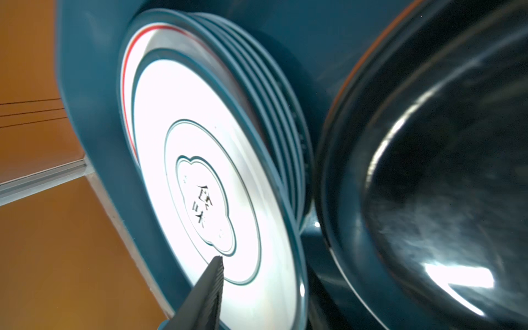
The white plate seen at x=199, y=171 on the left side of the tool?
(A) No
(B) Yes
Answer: (B)
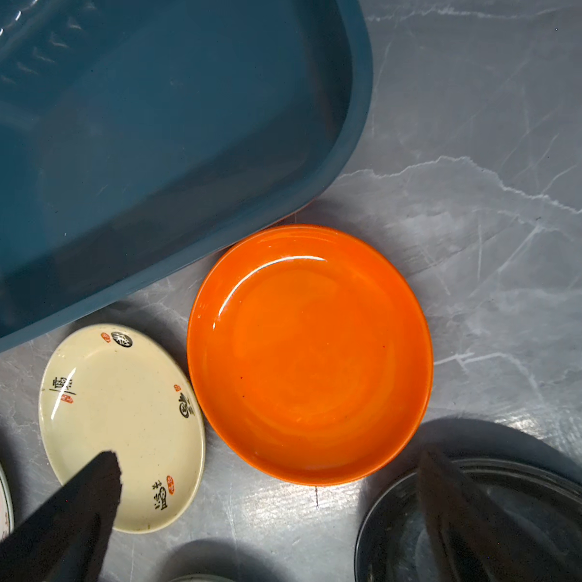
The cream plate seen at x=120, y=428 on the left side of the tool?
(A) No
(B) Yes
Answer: (B)
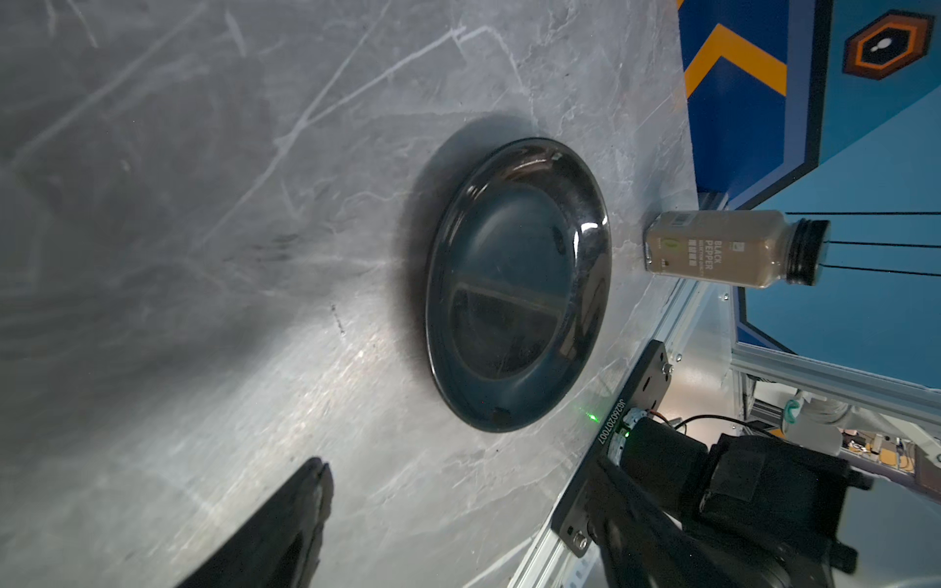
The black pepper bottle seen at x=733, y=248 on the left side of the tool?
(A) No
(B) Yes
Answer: (A)
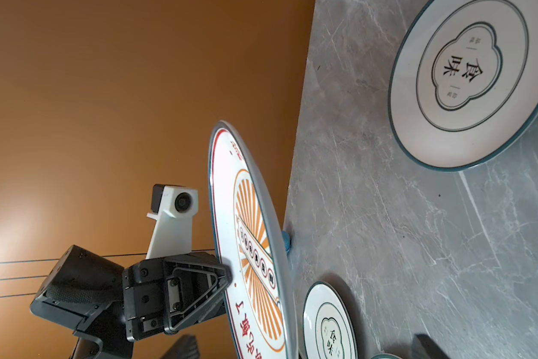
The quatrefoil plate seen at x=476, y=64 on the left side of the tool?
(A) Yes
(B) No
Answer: (B)
